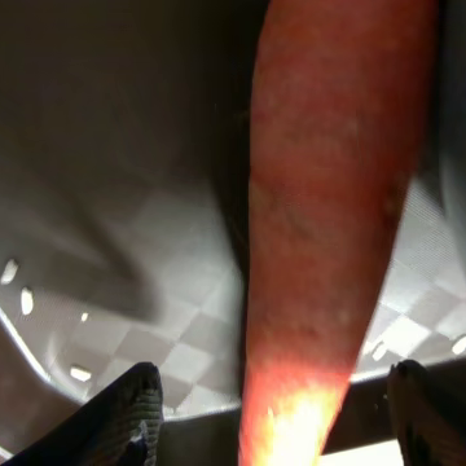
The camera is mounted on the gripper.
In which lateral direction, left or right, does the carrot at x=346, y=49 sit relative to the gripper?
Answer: right
